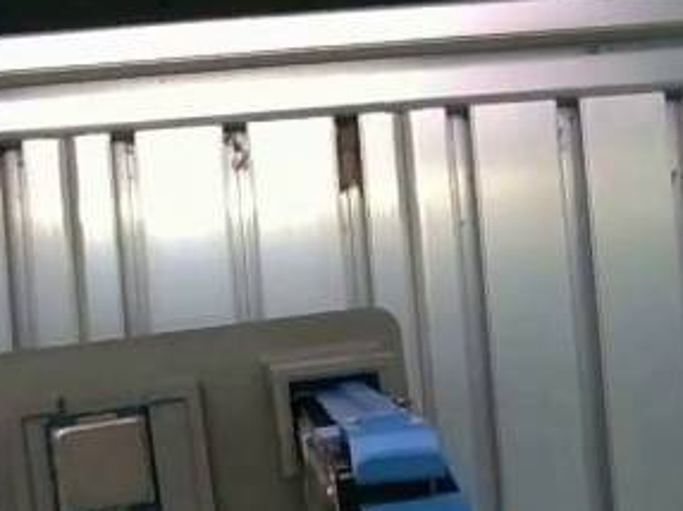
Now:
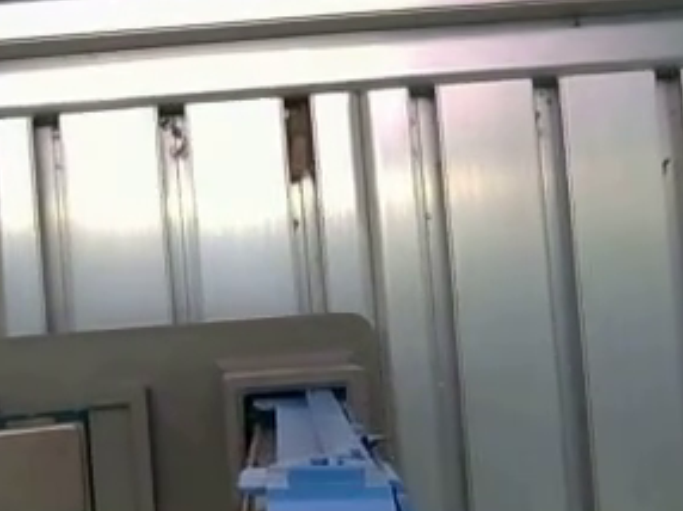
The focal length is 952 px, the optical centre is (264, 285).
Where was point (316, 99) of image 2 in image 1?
[363, 117]
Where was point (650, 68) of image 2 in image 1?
[661, 90]
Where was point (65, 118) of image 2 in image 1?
[140, 135]
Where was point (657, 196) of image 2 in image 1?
[667, 204]
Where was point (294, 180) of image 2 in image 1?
[343, 190]
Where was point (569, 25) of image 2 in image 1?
[588, 51]
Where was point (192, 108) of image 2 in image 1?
[252, 126]
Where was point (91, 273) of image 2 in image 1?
[164, 276]
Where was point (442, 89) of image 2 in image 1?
[476, 109]
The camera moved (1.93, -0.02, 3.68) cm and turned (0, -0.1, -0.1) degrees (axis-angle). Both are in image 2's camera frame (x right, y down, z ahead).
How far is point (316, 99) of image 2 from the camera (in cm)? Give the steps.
Same point in image 1: (363, 117)
Lens distortion: small
With the camera's turn undone = (363, 117) rotated by (0, 0.1, 0.1) degrees = (365, 117)
Shift in x = 365 - 316 = 49 px
Pixels from centre = 365 - 264 = 101 px
Depth = (focal length × move right - pixels from centre × move ahead) / shift = (952 × 1.93 - 101 × 3.68) / 49 = (1837.36 - 371.68) / 49 = 1465.68 / 49 = 29.9 cm
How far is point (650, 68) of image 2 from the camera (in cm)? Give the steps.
Same point in image 1: (661, 90)
Lens distortion: small
With the camera's turn undone = (661, 90) rotated by (0, 0.1, 0.1) degrees = (663, 91)
Shift in y = 91 - 68 = 23 px
Pixels from centre = 91 - 285 = -194 px
Depth = (focal length × move down - pixels from centre × move ahead) / shift = (952 × (-0.02) - (-194) × 3.68) / 23 = (-19.04 - (-713.92)) / 23 = 694.88 / 23 = 30.2 cm
